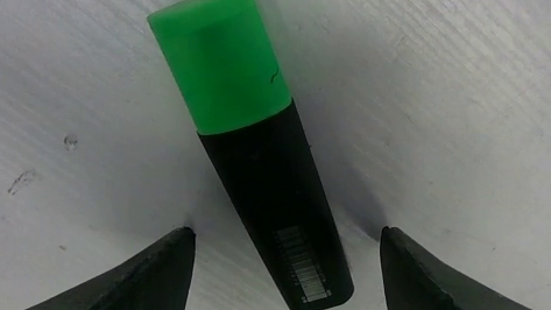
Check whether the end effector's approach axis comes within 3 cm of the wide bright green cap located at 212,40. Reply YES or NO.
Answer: NO
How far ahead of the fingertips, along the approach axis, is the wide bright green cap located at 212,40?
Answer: 1.4 cm ahead.
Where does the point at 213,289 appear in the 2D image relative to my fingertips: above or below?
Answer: In the 2D image, the point at 213,289 is below the fingertips.
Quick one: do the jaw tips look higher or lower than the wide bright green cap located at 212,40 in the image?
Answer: In the image, the jaw tips appear lower than the wide bright green cap located at 212,40.
